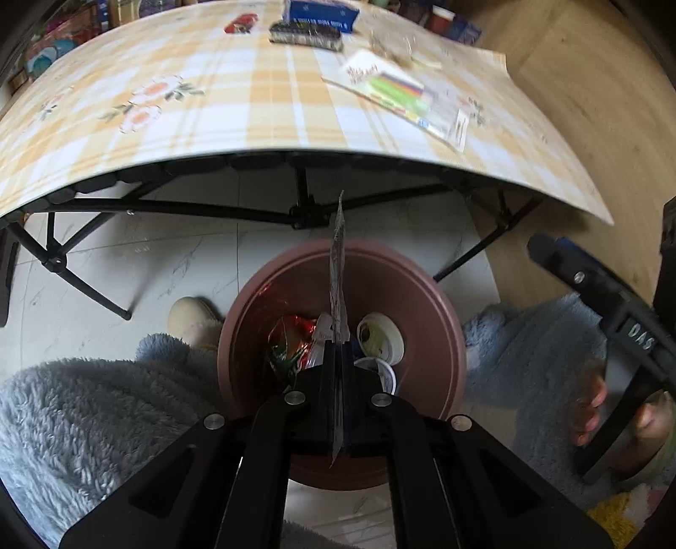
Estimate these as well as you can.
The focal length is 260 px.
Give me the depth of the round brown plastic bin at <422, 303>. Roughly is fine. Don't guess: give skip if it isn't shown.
31 centimeters or so.
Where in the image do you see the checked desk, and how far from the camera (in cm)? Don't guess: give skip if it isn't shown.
<237, 106>, 11 centimeters
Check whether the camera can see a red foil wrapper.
Yes.
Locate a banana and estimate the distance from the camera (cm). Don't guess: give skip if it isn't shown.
skip
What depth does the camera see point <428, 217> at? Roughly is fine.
79 centimeters from the camera.
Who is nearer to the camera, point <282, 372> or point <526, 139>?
I'd say point <526, 139>.
